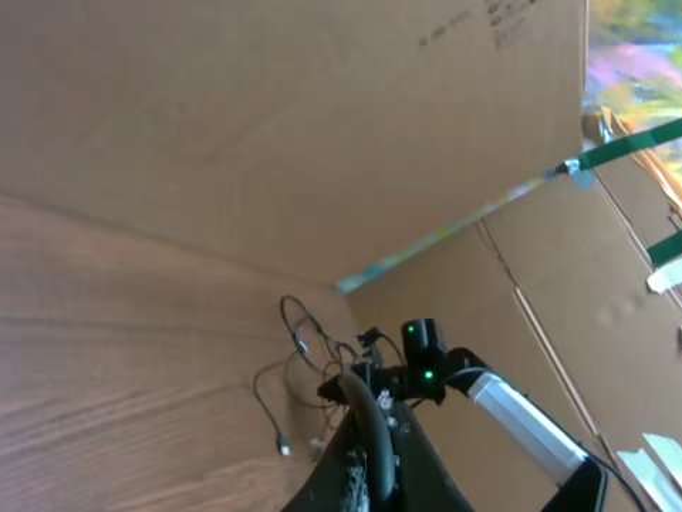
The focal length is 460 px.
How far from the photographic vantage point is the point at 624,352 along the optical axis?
1.00m

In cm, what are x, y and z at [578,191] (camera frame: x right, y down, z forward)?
(60.4, -16.4, 111.6)

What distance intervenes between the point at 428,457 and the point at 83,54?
20.67 inches

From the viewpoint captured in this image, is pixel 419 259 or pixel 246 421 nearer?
pixel 246 421

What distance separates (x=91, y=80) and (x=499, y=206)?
97.8 cm

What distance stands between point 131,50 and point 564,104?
77.1cm

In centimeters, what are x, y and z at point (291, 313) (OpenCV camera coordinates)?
(-10.3, 12.5, 102.0)

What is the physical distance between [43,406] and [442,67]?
638mm

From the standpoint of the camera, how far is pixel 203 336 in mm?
748

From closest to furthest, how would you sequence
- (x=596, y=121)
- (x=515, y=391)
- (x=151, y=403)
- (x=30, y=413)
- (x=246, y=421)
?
(x=30, y=413) → (x=151, y=403) → (x=515, y=391) → (x=246, y=421) → (x=596, y=121)

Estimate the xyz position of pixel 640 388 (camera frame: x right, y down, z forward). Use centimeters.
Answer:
(67.5, 30.0, 97.4)

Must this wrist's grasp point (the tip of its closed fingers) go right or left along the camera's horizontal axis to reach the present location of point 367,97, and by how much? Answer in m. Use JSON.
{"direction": "right", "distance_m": 0.031}

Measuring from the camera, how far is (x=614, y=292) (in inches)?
40.73

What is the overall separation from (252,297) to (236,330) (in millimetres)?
107

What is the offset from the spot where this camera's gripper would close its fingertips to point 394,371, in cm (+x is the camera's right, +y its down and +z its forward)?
(8.0, 15.6, 65.8)

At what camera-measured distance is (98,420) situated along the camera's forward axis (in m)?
0.53

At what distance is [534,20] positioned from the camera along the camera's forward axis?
0.64m

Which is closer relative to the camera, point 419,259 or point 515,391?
point 515,391

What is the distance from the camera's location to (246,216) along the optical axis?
2.696ft

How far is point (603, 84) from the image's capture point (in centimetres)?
115.9

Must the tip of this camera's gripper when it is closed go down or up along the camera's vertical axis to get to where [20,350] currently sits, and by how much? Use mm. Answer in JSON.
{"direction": "down", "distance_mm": 63}

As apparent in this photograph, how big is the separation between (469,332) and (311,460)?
545 millimetres

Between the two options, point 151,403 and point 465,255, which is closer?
point 151,403

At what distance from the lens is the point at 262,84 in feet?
1.89

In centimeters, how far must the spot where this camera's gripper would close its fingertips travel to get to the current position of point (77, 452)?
51.3

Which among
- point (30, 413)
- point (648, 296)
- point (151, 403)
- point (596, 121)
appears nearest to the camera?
point (30, 413)

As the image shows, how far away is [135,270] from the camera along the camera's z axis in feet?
2.29
